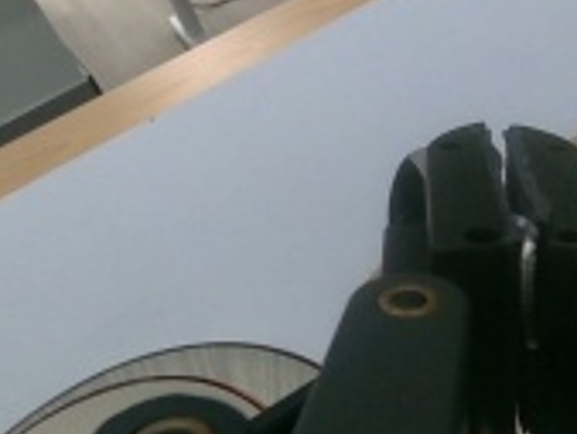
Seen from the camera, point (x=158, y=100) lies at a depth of 21.0 inches.
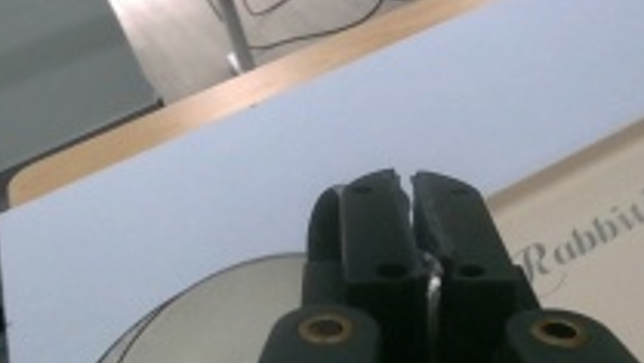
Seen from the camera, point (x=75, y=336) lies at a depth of 14.3 inches.
